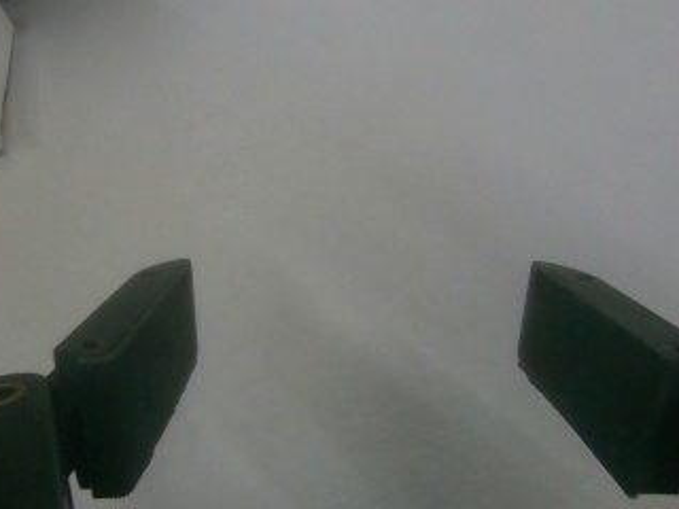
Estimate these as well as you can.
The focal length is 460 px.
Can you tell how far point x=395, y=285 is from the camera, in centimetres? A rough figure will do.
15cm
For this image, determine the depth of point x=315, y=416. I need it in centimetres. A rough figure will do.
13cm
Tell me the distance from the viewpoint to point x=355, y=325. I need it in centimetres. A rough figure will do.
15cm
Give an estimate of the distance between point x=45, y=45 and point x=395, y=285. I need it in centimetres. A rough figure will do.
20cm
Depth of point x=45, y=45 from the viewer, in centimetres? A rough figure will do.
21cm
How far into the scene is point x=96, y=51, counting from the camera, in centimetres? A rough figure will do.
21cm
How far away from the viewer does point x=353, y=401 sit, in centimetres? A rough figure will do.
14cm
